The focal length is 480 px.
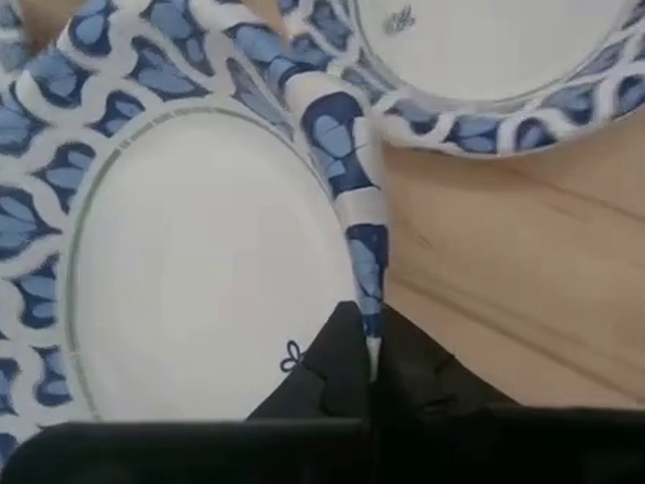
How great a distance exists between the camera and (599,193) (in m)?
0.212

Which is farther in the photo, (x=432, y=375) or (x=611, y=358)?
(x=611, y=358)

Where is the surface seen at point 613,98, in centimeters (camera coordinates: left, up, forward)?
(-10.1, 5.0, 16.9)

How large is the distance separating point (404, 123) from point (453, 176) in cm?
5.4

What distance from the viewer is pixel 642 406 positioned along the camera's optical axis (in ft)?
0.662

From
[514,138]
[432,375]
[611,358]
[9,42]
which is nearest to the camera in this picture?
[432,375]

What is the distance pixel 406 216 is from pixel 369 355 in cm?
15.9

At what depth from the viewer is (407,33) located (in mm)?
230

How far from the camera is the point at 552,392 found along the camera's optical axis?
0.212 meters

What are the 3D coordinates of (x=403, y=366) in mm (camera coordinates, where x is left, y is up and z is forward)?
(-12, -19, 73)

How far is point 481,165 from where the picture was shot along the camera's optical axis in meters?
0.227

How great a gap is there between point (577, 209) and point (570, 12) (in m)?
0.086

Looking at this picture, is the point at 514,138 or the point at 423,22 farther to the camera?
the point at 423,22

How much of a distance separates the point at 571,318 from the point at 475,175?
0.249ft

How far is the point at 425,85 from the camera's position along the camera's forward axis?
0.222 m

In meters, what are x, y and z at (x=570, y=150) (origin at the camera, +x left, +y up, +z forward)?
(-0.110, 0.041, 0.216)

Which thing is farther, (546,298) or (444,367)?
(546,298)

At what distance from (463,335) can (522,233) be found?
54mm

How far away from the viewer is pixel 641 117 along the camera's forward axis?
0.685ft

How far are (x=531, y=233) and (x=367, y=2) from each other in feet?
0.443

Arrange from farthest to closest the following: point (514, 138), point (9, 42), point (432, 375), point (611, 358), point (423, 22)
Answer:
point (9, 42), point (423, 22), point (611, 358), point (514, 138), point (432, 375)

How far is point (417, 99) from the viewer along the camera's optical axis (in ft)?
0.663

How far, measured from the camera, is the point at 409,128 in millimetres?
188
